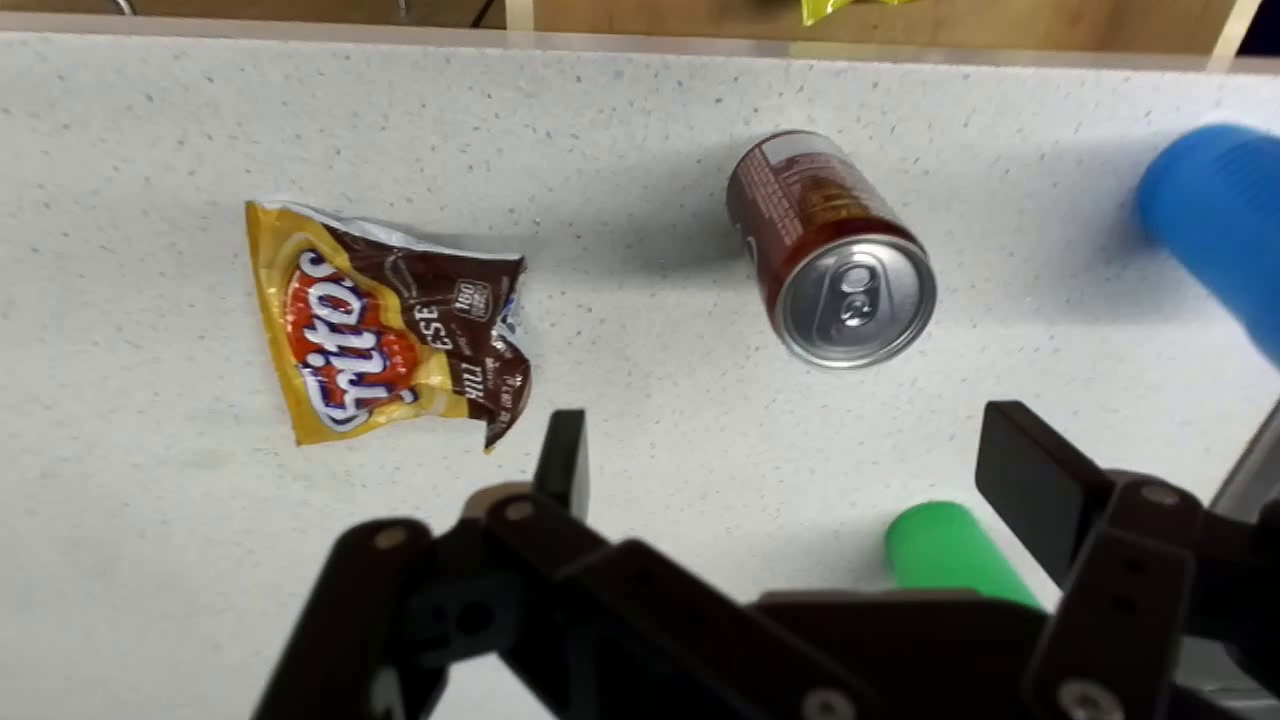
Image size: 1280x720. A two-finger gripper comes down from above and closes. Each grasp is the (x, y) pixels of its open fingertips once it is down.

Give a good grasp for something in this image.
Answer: [[737, 314], [928, 204]]

